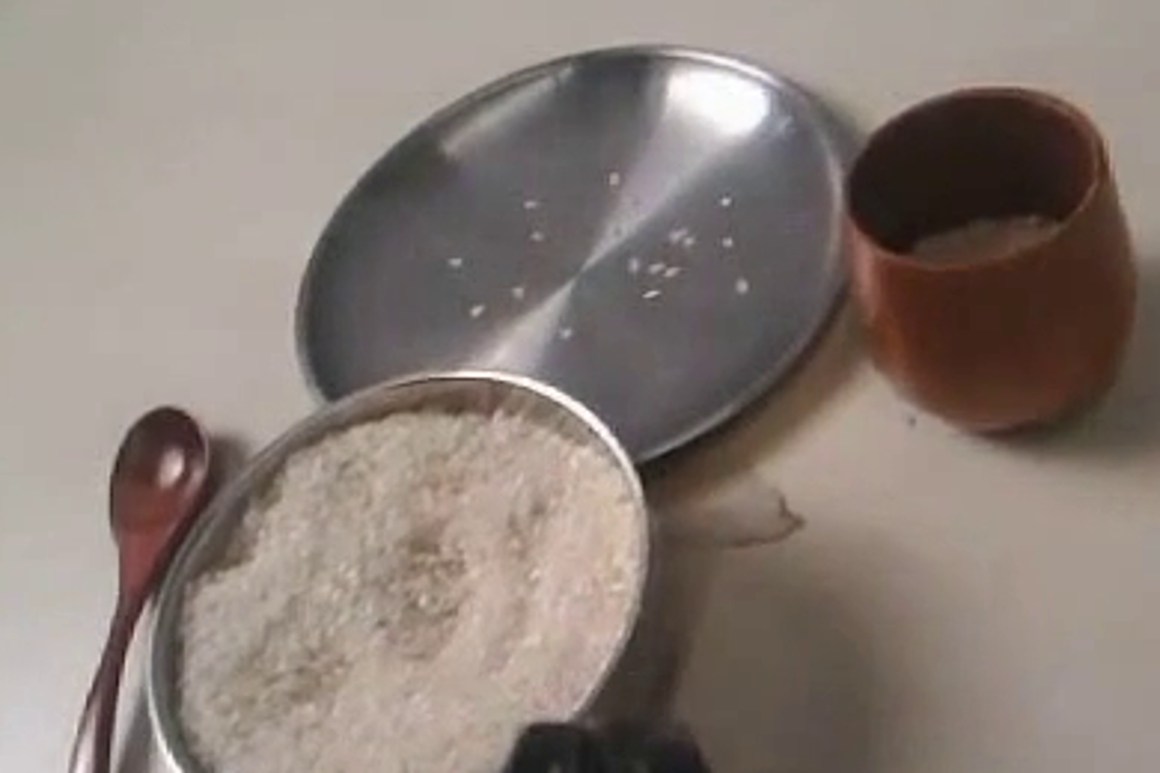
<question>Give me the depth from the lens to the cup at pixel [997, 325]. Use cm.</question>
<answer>36.7 centimetres</answer>
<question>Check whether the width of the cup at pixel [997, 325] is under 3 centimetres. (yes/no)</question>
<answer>No</answer>
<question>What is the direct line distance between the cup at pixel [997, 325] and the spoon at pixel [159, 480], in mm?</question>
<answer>285 millimetres</answer>
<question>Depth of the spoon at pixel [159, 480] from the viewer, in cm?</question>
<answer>49.8 centimetres</answer>
